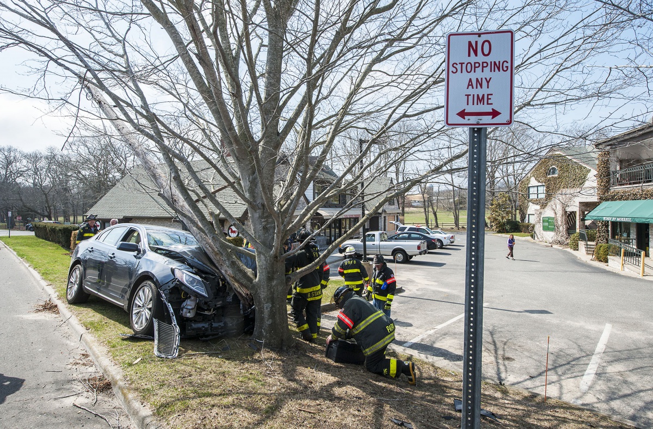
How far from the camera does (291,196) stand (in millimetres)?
5965

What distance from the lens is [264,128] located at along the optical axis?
5.02 meters

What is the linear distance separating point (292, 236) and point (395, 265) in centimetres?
893

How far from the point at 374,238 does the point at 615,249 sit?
487 inches

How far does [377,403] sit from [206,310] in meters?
2.42

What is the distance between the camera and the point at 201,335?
193 inches

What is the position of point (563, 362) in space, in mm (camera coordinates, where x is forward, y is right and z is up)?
(6230, 3831, -2388)

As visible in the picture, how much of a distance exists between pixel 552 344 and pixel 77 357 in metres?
7.58

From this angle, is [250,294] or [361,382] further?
[250,294]

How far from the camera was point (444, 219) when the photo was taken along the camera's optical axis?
7562 cm

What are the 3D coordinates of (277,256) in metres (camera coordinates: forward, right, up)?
(5.12, -0.65, -0.56)

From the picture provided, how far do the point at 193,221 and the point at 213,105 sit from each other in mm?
1611

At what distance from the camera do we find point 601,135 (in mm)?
4582

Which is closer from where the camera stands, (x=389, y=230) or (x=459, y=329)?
(x=459, y=329)

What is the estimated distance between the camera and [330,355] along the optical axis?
5188 millimetres

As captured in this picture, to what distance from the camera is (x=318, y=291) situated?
623cm

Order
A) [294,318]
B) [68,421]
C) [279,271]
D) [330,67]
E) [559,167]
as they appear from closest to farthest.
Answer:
[68,421], [330,67], [279,271], [294,318], [559,167]

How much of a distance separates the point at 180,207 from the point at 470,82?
4755mm

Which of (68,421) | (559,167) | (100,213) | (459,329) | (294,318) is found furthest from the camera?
(559,167)

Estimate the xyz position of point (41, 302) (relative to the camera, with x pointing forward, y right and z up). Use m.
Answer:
(7.36, -5.45, -1.68)

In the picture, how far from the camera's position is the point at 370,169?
648 cm

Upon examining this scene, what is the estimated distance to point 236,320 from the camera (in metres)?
5.45

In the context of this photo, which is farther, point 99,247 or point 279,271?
point 99,247
